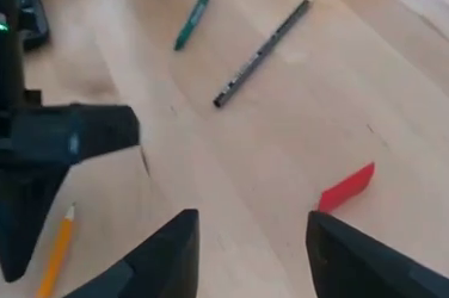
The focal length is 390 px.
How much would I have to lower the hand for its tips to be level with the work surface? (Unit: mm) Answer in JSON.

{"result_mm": 132}

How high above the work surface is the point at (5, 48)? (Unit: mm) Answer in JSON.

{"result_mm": 111}

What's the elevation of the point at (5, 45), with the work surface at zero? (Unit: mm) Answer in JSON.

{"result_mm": 112}

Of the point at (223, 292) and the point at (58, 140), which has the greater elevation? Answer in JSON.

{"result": "point at (58, 140)"}

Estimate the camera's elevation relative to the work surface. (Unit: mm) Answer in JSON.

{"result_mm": 234}

